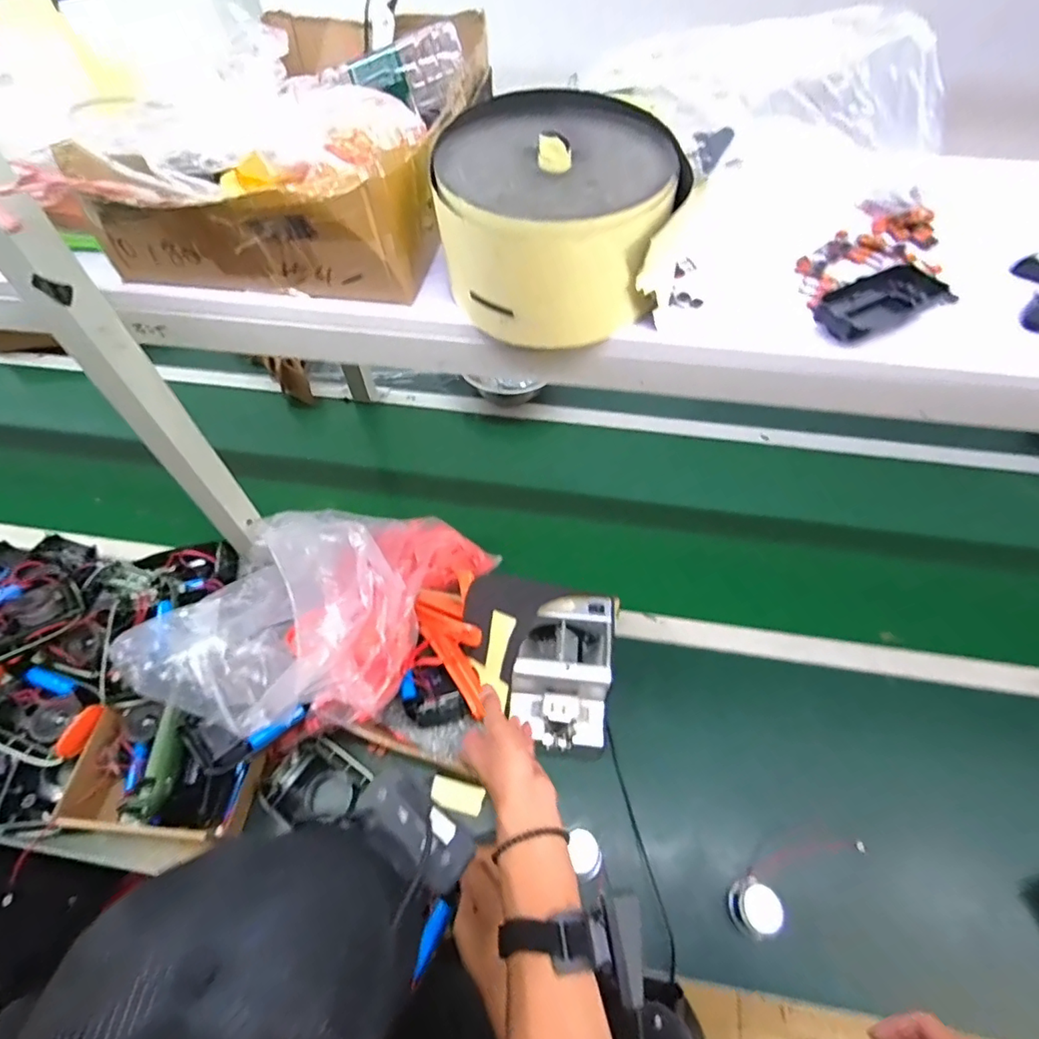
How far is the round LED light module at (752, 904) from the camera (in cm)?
61.9
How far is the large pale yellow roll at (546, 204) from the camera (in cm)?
45.5
